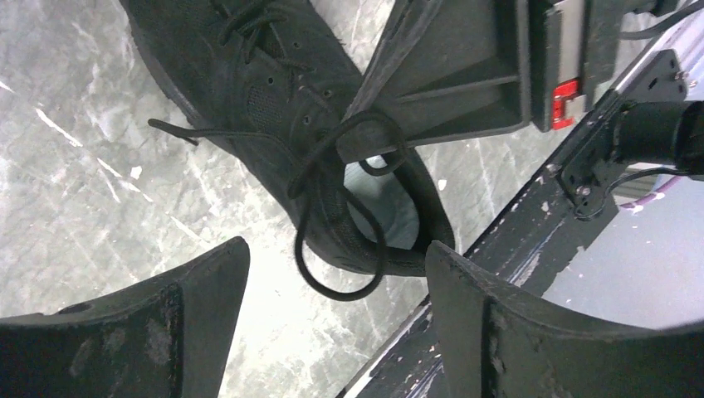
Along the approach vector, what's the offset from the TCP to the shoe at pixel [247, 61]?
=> Roughly 3.4 inches ahead of the tips.
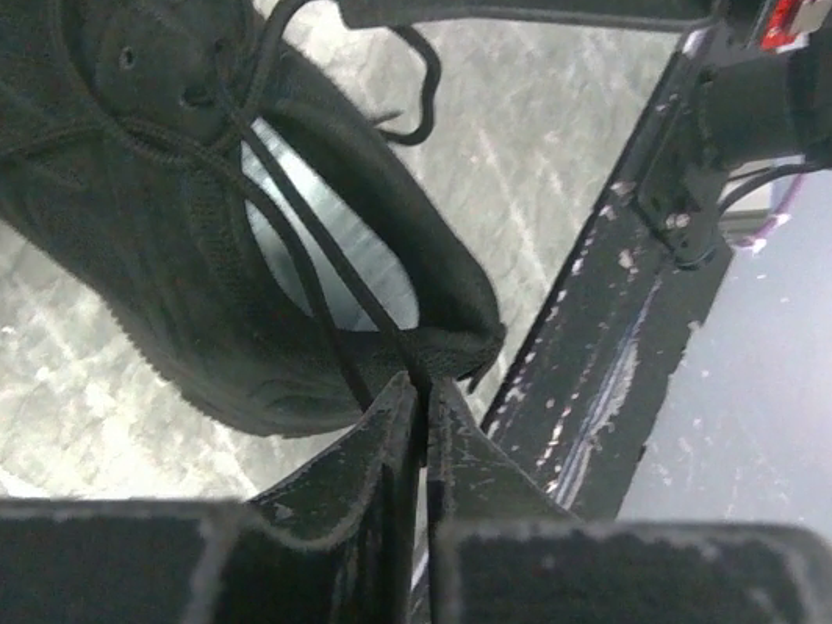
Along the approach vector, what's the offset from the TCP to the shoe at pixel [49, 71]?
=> Roughly 2.1 inches ahead of the tips.
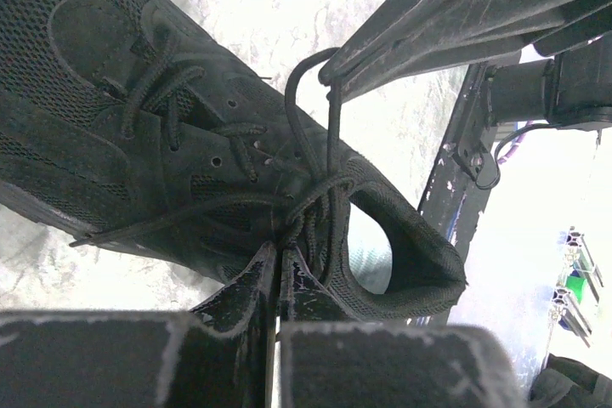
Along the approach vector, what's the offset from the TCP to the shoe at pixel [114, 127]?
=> Roughly 0.6 inches ahead of the tips.
